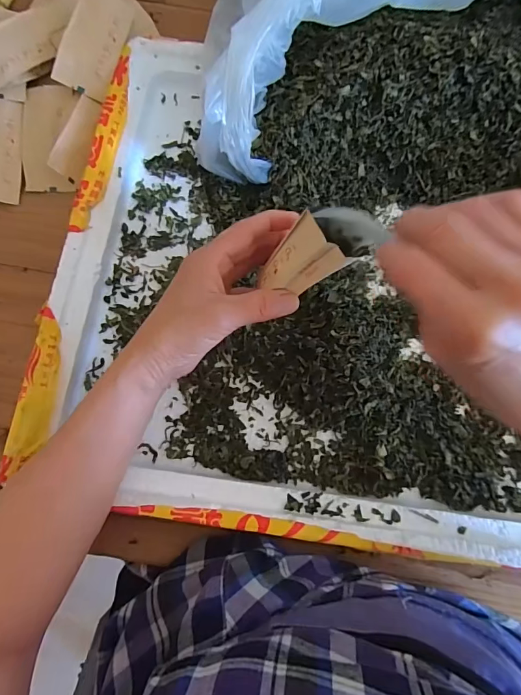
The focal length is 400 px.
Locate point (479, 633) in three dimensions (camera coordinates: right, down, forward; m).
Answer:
(0.156, 0.205, 0.307)

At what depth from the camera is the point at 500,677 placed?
0.912 ft

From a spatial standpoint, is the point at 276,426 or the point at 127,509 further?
the point at 276,426

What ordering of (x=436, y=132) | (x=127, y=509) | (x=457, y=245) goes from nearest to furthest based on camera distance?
(x=457, y=245), (x=127, y=509), (x=436, y=132)

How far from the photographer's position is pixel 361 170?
1.256ft

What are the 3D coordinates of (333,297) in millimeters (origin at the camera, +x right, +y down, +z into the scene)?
(64, -45, 357)

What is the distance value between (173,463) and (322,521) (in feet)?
0.412

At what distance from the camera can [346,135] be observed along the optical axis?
0.370 metres

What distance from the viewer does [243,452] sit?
336 mm

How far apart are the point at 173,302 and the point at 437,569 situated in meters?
0.318

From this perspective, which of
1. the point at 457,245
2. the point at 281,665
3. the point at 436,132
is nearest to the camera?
the point at 457,245

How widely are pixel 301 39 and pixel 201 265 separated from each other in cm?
28.1

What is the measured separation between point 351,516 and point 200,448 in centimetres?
13.0

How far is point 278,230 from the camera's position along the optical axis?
28.8 centimetres

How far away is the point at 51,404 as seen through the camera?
12.14 inches

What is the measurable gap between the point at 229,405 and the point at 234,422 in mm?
15

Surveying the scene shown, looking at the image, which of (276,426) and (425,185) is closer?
(276,426)

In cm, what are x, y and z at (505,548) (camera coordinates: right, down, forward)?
(18.1, 14.8, 31.3)

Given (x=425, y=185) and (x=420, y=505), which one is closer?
(x=420, y=505)

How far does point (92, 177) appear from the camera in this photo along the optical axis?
35.1cm

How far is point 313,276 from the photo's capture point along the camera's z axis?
26.7 cm

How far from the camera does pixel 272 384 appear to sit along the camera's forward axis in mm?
351

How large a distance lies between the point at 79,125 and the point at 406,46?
0.314 metres
